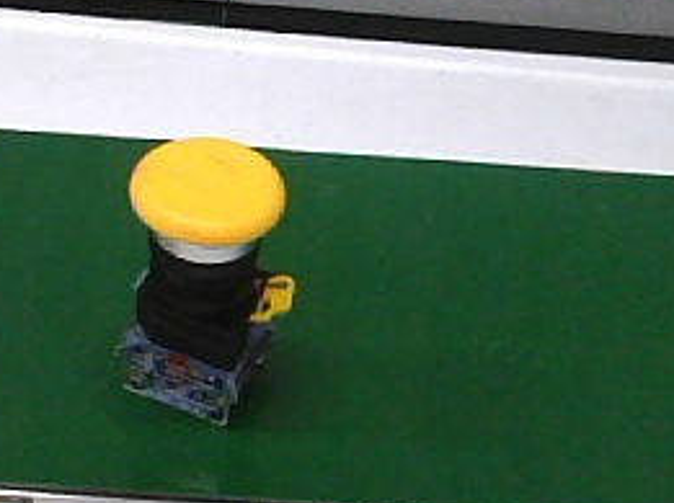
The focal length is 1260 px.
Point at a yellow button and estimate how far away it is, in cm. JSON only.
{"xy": [205, 192], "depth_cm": 30.7}
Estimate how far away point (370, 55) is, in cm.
60.1
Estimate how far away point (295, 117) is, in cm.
56.2
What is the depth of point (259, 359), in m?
0.35
